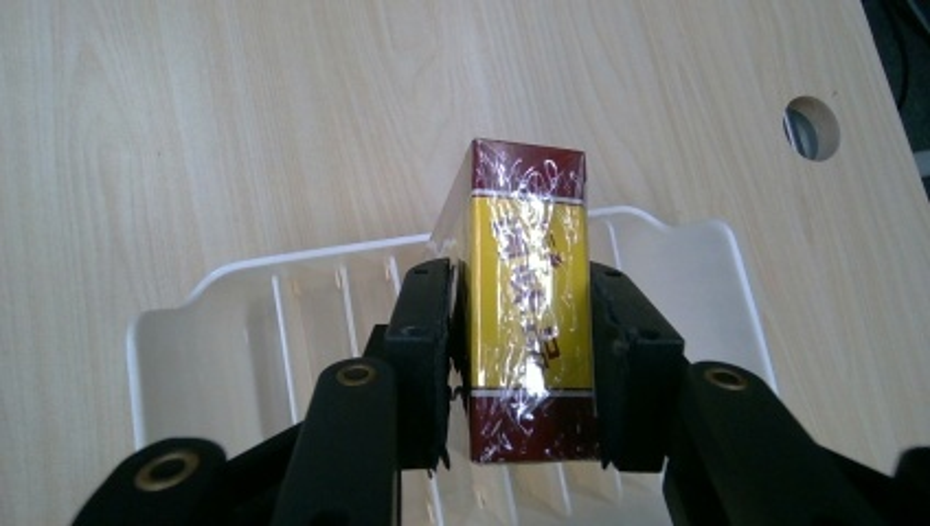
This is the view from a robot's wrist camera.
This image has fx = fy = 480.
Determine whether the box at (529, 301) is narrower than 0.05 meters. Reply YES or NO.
YES

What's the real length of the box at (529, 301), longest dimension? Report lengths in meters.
I'd put the box at (529, 301) at 0.058 meters.

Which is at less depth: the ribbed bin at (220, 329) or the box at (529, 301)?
Should be the box.

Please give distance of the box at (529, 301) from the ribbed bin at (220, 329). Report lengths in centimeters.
My estimate is 20.8 centimeters.

